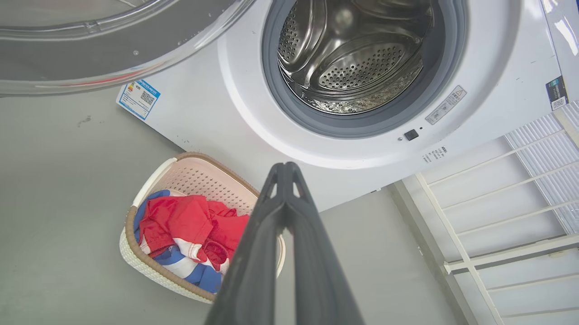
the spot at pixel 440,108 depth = 42.5 cm
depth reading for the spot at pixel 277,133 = 52.3 cm
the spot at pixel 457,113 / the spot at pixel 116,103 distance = 78.1 cm
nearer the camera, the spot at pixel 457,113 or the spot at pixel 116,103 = the spot at pixel 457,113
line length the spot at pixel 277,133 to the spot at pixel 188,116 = 21.1 cm
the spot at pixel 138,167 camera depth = 51.7 cm
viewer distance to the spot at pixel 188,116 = 51.3 cm
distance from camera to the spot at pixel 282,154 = 54.2 cm
